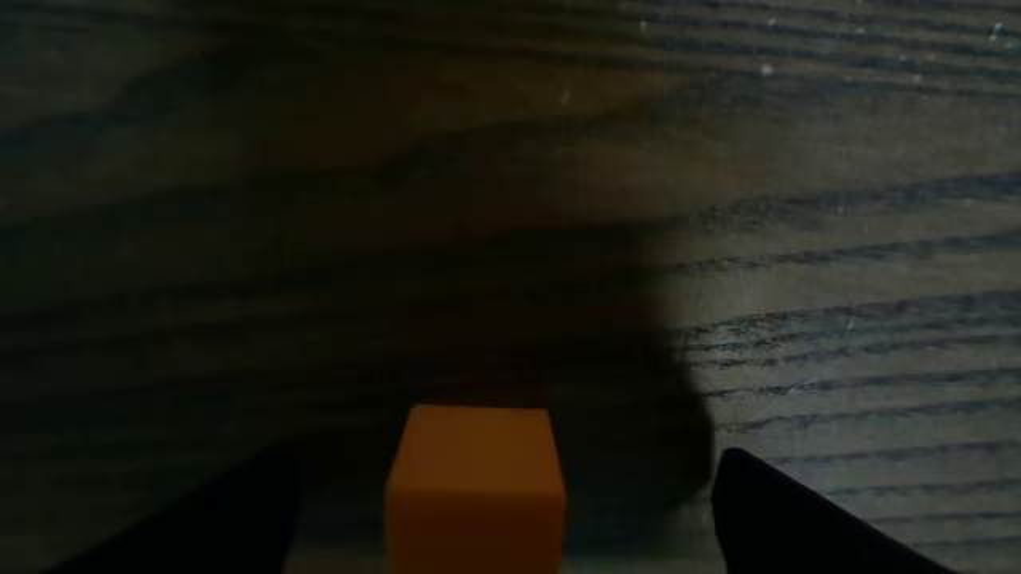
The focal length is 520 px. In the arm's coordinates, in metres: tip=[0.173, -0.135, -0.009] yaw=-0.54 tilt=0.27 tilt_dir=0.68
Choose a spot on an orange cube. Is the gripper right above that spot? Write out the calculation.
Orange cube: at (476, 496)
Going straight down, the gripper lands at: (500, 471)
Error right in the picture: about -0.004 m
Error up in the picture: about 0.014 m (measured in the arm's xy plane; from this camera angle, the point appears below the landing spot)
Picture right, in the arm's axes = (cos(yaw), sin(yaw)) = (cos(-0.54), sin(-0.54)) = (0.858, -0.514)
Picture up, in the arm's axes = (-sin(yaw), cos(yaw)) = (0.514, 0.858)
Move = error right * picture right + error up * picture up = -0.004 * (0.858, -0.514) + 0.014 * (0.514, 0.858) = (0.004, 0.014) m
New position = tip + move = (0.173, -0.135) + (0.004, 0.014) = (0.177, -0.121) m
Length of the move = sqrt(0.004^2 + 0.014^2) = 0.015 m
Lined up (within 0.02 m)? 0.015 < 0.02, so yes
